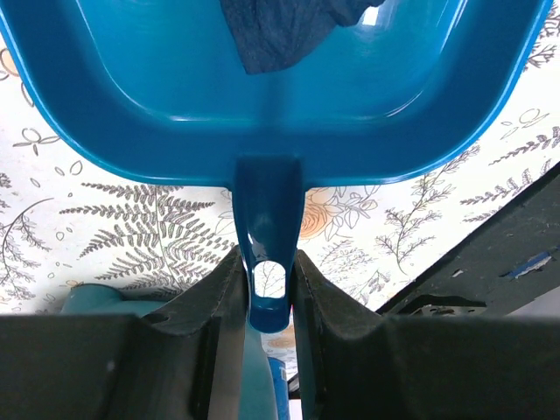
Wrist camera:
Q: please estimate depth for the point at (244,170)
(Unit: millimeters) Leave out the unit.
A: 97
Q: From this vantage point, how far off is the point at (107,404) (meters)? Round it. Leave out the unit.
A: 0.03
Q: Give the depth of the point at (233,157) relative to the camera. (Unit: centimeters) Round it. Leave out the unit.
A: 10
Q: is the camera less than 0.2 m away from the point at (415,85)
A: yes
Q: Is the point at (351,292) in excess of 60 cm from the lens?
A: no
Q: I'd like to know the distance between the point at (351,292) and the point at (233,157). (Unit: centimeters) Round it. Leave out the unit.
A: 20
